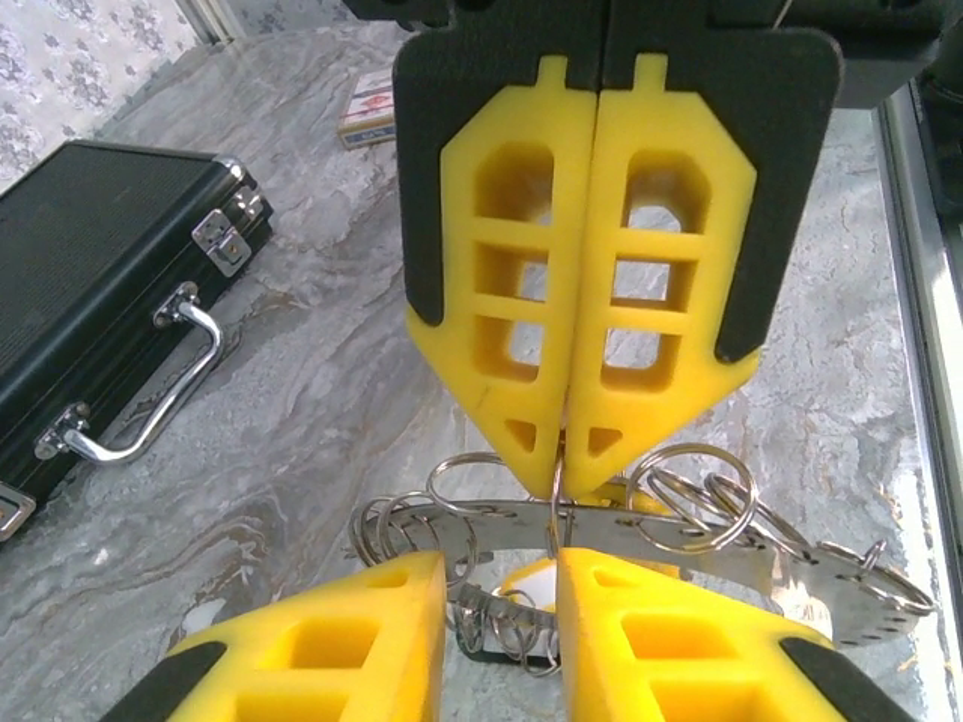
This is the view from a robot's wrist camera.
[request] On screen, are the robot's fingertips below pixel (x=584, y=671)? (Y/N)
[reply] N
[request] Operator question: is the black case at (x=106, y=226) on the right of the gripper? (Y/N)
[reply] N
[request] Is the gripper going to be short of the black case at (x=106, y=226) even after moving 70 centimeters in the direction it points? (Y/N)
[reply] N
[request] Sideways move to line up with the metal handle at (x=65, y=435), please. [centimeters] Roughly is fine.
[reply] left by 24
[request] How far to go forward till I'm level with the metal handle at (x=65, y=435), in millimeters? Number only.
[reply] 204
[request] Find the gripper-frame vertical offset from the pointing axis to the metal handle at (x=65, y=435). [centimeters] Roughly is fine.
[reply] down by 11
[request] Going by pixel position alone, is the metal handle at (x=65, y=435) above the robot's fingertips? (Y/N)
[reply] Y
